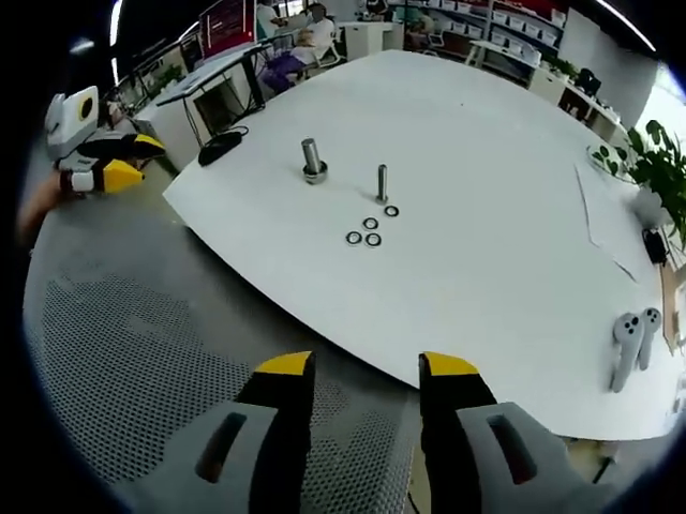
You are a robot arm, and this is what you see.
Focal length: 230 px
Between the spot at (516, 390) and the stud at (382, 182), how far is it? Roughly 29cm.
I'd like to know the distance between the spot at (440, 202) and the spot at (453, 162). Roughly 10cm.
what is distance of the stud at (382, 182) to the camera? Roughly 26cm.
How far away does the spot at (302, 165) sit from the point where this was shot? Roughly 34cm.
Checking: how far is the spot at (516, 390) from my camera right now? Roughly 17cm.
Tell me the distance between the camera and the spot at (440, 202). Roughly 29cm.
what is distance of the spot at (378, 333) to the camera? Roughly 22cm.
